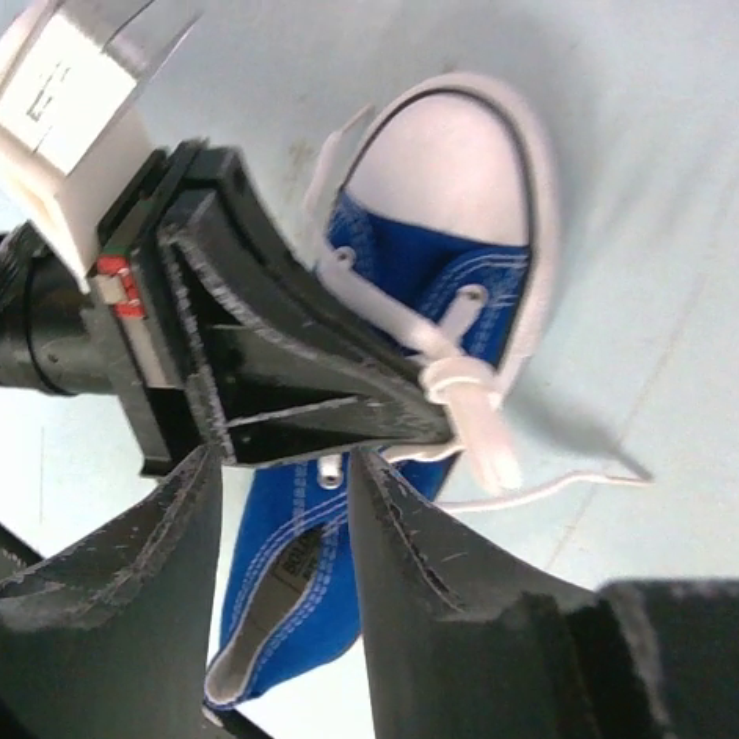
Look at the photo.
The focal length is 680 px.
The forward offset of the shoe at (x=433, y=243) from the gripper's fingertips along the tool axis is 10.8 centimeters.
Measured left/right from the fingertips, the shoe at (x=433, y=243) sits 5.4 centimeters right.
